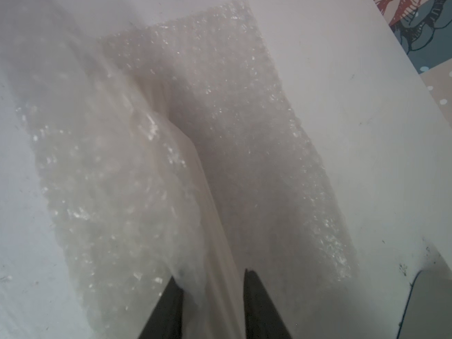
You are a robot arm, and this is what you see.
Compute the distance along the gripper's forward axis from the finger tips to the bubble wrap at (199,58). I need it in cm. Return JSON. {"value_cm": 14.8}
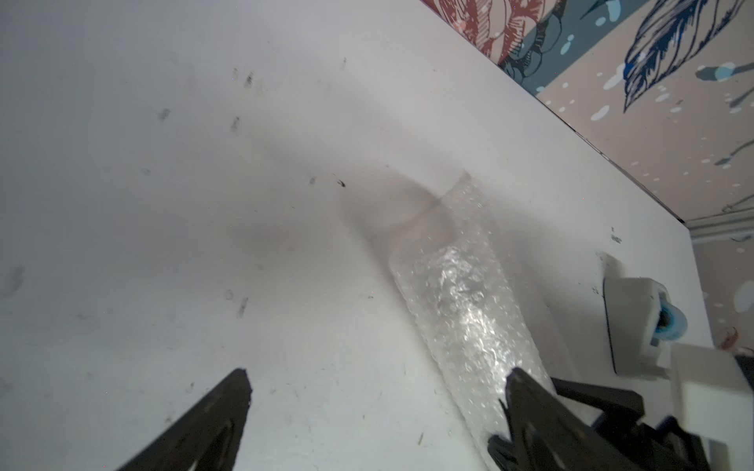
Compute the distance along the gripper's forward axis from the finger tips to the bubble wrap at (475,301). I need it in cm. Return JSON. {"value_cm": 6.9}
